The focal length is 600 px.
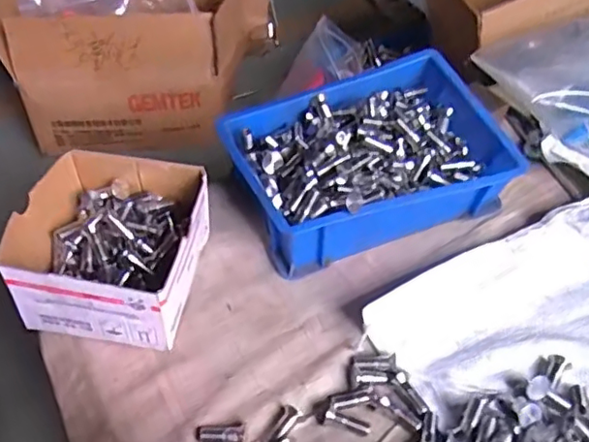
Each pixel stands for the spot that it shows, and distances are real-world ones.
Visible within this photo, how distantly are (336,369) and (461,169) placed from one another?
237 millimetres

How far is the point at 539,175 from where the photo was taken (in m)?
0.674

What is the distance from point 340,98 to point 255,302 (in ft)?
0.775

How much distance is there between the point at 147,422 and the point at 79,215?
8.17 inches

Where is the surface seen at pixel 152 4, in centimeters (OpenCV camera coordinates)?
(-28.5, -43.5, 119.8)

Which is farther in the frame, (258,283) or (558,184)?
(558,184)

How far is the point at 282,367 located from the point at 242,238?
14.8cm

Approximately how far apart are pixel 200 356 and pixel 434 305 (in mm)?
213

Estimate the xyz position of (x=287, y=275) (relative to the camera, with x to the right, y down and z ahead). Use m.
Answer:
(-0.007, 0.051, 0.557)

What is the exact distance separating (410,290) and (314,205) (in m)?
0.114

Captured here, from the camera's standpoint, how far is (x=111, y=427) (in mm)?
447

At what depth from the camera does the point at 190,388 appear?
47.5 cm

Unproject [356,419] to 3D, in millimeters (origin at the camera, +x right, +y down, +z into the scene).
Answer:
(49, 155, 465)

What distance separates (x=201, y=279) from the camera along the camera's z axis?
563 mm

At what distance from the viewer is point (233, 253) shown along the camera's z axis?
0.576 meters

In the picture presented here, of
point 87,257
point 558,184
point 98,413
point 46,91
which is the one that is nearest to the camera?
point 98,413

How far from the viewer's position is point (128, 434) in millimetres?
445

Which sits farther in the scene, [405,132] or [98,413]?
[405,132]

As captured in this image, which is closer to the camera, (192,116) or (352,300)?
(352,300)

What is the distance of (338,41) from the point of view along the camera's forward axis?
3.659 feet

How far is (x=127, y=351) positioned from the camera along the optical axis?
0.499 m

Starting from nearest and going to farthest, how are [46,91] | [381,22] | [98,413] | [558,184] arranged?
[98,413] → [558,184] → [46,91] → [381,22]

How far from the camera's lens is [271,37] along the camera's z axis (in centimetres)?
144.5
